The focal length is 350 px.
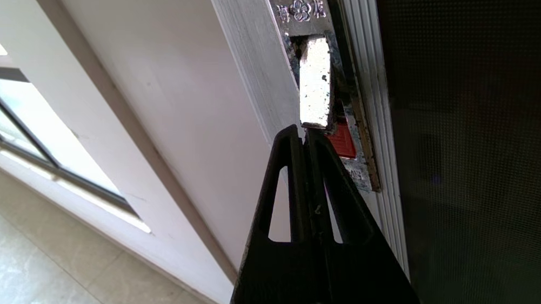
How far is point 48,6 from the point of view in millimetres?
686

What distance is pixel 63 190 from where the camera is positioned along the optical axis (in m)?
2.17

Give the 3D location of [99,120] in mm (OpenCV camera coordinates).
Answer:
(-453, -85, 925)

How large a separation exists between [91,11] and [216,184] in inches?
17.43

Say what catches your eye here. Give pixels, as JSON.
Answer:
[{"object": "silver latch", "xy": [315, 81]}]

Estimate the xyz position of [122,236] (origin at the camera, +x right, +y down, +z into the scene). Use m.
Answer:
(-0.858, 0.492, 2.033)

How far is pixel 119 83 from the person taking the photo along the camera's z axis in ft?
2.60

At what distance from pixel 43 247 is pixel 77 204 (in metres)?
0.59

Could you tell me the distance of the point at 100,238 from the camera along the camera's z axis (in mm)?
2353

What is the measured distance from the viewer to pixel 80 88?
84.8cm

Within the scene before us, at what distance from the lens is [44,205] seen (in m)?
2.84

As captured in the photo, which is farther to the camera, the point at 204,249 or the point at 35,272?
the point at 35,272

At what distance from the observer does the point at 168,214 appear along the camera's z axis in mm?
1146

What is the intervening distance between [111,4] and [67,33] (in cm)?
20.7

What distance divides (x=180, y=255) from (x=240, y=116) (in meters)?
1.04

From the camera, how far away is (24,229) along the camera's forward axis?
8.801ft

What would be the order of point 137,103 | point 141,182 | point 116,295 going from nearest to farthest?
point 137,103, point 141,182, point 116,295

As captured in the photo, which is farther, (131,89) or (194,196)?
(194,196)
